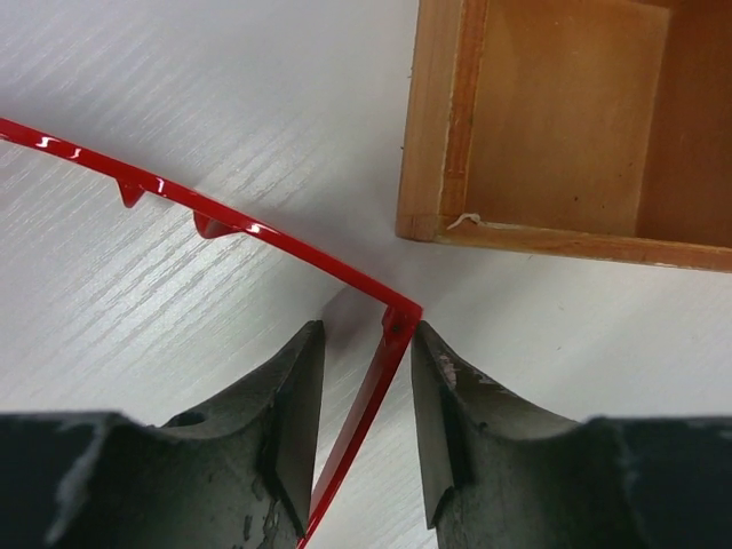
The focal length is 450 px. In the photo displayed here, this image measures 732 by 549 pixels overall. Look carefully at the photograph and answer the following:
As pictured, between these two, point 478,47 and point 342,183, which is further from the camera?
point 342,183

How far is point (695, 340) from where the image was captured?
171 millimetres

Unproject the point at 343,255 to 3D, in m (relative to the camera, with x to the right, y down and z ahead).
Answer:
(-0.010, -0.006, 0.147)

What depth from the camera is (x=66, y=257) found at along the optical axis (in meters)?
0.135

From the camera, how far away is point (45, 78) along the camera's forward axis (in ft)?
0.421

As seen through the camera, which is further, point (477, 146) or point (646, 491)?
point (477, 146)

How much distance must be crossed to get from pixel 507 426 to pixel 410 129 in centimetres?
9.7

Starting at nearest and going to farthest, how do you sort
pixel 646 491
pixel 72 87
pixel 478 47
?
pixel 646 491 → pixel 478 47 → pixel 72 87

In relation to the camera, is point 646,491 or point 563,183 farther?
point 563,183

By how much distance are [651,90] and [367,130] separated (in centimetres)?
9.8

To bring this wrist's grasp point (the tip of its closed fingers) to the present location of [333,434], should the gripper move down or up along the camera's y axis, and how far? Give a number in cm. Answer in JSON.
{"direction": "down", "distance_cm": 3.6}

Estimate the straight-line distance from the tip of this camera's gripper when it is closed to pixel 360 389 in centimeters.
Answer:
2.0

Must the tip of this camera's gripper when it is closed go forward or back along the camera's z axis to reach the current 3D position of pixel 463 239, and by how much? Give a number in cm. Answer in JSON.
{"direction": "back", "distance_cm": 4.6}

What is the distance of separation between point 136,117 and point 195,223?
0.036m

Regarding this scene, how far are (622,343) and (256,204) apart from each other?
142 millimetres

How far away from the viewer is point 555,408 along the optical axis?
166mm

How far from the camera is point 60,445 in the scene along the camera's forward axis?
1.27 inches

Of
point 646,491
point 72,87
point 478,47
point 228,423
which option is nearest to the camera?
point 646,491

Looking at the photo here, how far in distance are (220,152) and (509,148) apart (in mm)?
93

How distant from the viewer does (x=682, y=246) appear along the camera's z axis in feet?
0.366

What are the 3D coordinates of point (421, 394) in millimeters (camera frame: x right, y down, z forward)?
(13, 32, 120)

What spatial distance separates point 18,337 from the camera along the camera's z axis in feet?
0.447

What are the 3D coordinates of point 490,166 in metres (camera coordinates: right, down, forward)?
(0.038, -0.035, 0.146)

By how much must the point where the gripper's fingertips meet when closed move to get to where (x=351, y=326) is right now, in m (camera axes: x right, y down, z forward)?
(-0.005, -0.001, 0.001)

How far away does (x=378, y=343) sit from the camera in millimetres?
152

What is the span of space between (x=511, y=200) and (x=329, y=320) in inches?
2.85

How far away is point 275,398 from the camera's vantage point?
3.34 inches
